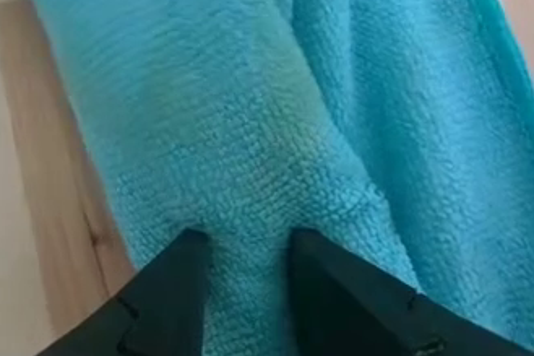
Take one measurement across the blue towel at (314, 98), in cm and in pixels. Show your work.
Physical size ≈ 9.1 cm
Endpoints: (102, 183), (506, 22)
Size in pixels = √((506 - 102)² + (183 - 22)²) = 435 px
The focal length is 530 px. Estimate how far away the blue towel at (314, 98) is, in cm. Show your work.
Distance = focal length · physical size / size in pixels = 530 · 9.1 / 435 = 11.1 cm
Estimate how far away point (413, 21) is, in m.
0.111
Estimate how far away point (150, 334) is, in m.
0.062
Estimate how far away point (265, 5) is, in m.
0.103
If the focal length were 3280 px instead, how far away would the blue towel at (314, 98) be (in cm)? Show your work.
Distance = focal length · physical size / size in pixels = 3280 · 9.1 / 435 = 68.6 cm
